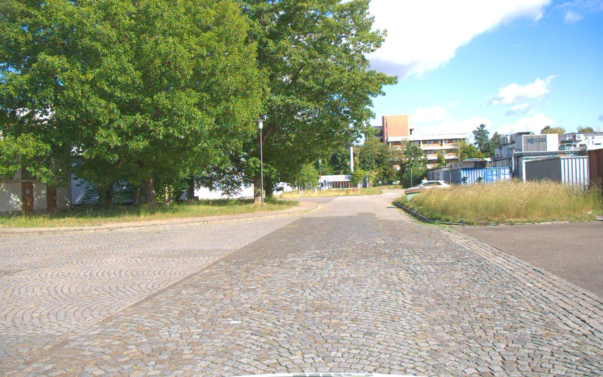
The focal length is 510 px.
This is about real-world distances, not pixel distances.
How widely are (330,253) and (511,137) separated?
4994cm

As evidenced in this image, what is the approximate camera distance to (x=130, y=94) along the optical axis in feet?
67.9

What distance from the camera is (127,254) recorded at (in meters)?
12.5

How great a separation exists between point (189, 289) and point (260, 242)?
21.2ft

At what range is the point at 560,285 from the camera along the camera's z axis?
24.4 ft

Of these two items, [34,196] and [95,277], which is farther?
[34,196]

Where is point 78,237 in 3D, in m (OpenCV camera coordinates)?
(-8.24, 1.80, 18.31)

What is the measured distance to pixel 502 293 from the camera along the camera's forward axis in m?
6.88

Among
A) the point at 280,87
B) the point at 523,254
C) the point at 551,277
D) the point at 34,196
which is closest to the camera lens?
the point at 551,277

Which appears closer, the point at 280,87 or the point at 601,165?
the point at 601,165

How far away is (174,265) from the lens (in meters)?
10.2

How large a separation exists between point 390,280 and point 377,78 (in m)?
26.6

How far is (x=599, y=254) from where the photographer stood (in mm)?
9859

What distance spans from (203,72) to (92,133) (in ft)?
20.0

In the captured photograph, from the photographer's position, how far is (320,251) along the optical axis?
11814 millimetres

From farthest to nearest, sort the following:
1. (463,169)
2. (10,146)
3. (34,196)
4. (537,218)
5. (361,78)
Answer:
1. (463,169)
2. (361,78)
3. (34,196)
4. (10,146)
5. (537,218)

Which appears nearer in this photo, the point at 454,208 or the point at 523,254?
the point at 523,254

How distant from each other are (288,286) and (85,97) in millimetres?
16547

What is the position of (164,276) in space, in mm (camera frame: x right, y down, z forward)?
(-2538, 1553, 9031)

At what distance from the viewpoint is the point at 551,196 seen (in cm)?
1860

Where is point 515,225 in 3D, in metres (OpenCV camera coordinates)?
(7.19, 1.29, 17.41)

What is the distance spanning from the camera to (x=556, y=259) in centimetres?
958

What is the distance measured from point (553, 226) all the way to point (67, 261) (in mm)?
13495
